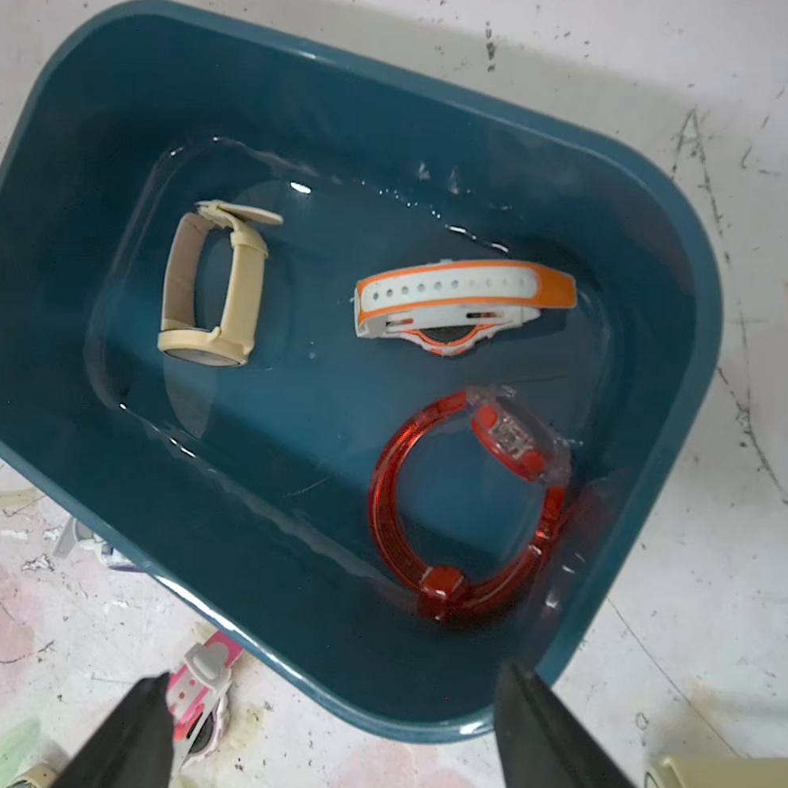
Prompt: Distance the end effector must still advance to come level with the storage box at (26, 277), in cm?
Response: approx. 16 centimeters

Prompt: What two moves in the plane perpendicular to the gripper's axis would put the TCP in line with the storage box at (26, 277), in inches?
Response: left: 5 inches / up: 1 inch

